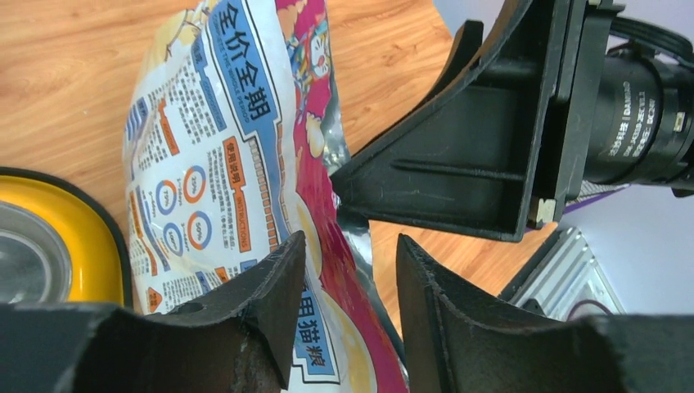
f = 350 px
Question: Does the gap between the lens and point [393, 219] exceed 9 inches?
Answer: No

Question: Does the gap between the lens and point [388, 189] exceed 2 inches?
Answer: Yes

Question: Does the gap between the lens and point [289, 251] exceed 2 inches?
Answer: Yes

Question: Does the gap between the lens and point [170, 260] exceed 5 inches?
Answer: Yes

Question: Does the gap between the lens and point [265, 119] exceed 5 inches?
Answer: Yes

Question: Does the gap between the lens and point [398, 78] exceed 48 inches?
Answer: No

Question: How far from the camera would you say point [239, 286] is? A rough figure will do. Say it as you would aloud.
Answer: Three inches

